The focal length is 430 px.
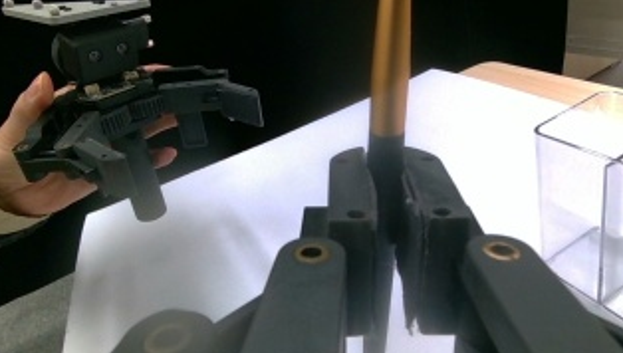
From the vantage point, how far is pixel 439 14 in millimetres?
1241

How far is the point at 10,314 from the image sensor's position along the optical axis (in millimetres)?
1538

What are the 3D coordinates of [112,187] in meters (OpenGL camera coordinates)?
(-0.099, -0.005, -0.223)

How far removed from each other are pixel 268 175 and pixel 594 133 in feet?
1.051

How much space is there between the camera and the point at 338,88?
112.2cm

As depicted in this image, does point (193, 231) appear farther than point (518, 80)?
No

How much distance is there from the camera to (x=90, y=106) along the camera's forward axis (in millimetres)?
277

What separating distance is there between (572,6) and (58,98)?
1.717 metres

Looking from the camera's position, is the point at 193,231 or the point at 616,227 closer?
the point at 616,227

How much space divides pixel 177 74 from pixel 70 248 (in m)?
1.292

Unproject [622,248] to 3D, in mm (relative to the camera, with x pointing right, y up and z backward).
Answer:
(150, -35, -198)

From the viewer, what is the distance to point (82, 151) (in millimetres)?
228

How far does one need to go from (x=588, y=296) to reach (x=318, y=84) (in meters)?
0.927

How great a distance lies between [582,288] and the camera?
0.239m

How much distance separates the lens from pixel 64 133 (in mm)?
249

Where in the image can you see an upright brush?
[391, 40]

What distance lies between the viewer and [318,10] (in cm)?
103.4

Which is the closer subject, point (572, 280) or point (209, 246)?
point (572, 280)
